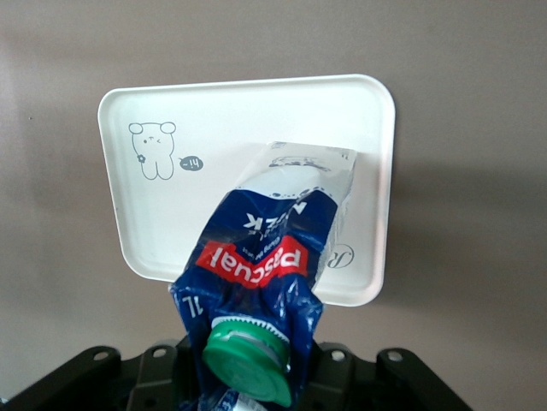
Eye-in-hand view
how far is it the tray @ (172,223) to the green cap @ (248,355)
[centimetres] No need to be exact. 30 cm
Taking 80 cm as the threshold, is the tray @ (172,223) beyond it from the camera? No
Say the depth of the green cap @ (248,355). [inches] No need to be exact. 4 in
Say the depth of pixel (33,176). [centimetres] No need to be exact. 43 cm
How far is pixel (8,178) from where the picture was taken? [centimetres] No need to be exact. 45 cm
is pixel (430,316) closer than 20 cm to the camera No
